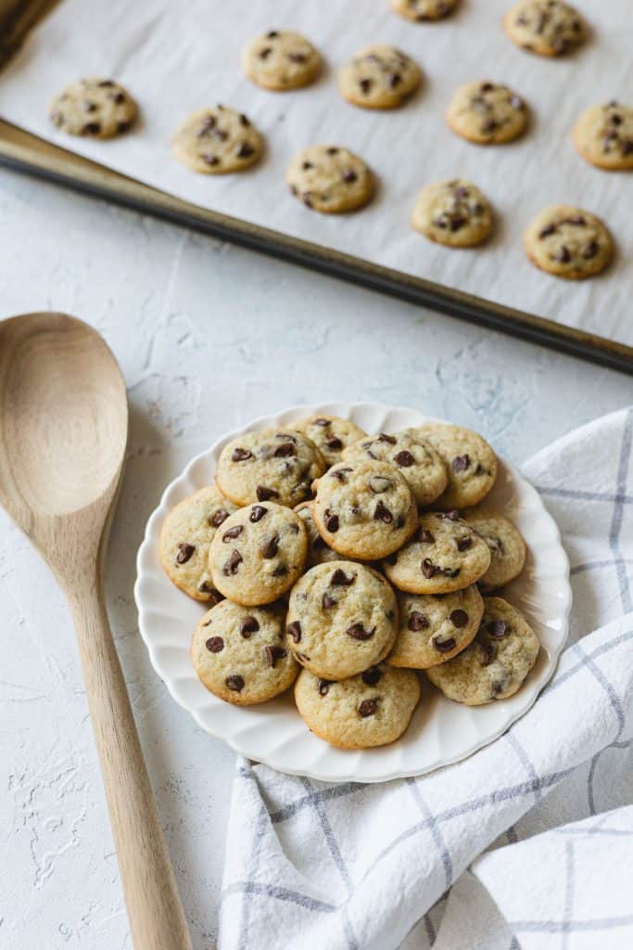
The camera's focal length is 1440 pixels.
distance camera to pixel column 632, row 314: 74.1 cm
pixel column 436, row 339 distance from viewpoint: 74.2 cm
direct distance the mini chocolate chip cookie at column 359, row 706–the white scalloped plate at column 434, row 711: 3.5 cm
range pixel column 632, row 314 to the cookie pile at column 350, row 576: 25.0 cm
the mini chocolate chip cookie at column 359, row 706 range from camera: 57.5 cm
sensor-to-cookie pile at column 350, row 576 distance: 58.3 cm
farther object (pixel column 26, row 244 | pixel column 83, row 509): pixel column 26, row 244
range to the white scalloped plate at column 434, row 711: 59.1 cm
